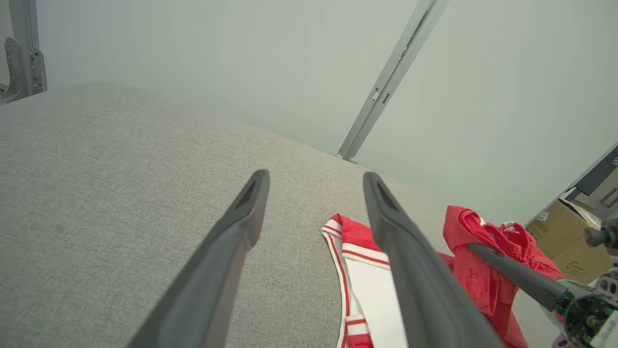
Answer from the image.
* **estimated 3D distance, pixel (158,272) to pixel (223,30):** 631 mm
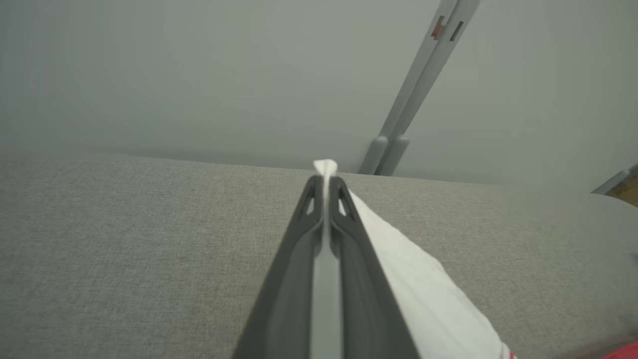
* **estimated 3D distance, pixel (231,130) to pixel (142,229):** 337 mm
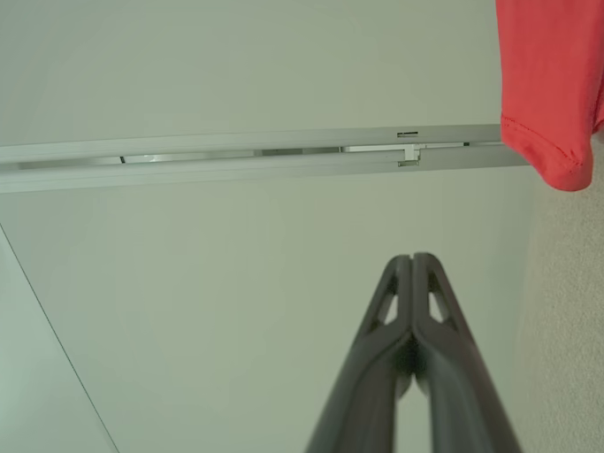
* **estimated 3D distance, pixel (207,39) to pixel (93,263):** 372 mm
